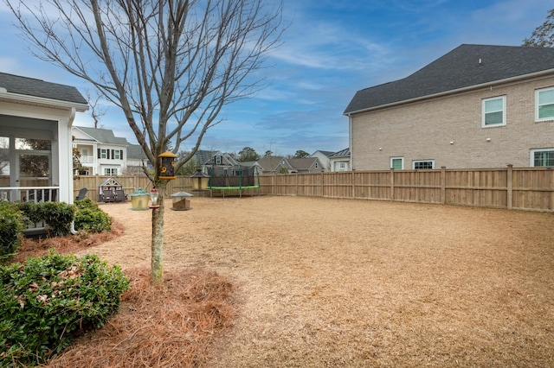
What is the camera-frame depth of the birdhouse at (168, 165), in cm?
303.9
